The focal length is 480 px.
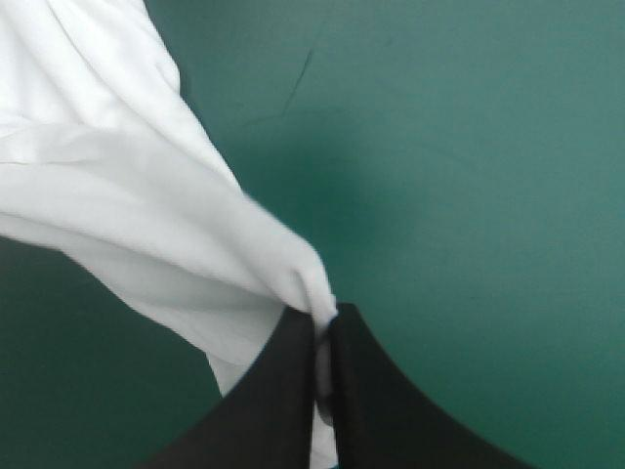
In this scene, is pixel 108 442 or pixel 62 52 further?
pixel 108 442

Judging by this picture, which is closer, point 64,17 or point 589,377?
point 64,17

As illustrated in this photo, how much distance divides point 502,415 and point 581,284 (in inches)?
3.14

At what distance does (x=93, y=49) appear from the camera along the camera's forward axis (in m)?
0.21

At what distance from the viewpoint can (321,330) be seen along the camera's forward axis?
113mm

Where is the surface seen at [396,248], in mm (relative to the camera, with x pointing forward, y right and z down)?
(241, 43, 18)

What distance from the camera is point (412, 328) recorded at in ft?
0.81

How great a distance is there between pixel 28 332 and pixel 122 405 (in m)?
0.06

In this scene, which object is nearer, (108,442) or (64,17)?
(64,17)

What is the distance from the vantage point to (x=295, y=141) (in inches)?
9.12

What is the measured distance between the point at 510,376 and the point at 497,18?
0.580ft

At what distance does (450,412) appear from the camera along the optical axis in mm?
255

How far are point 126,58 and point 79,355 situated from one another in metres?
0.15

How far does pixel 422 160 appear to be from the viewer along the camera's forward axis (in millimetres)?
232

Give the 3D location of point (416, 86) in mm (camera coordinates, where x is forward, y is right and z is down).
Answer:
(225, 49, -58)

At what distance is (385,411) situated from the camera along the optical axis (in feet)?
0.24

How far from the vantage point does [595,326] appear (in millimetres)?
246

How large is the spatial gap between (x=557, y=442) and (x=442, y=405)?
6.5 centimetres

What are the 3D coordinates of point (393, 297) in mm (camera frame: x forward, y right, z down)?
(246, 41, 44)

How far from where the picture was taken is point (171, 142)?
0.22 meters

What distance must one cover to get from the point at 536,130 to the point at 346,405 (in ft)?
0.63
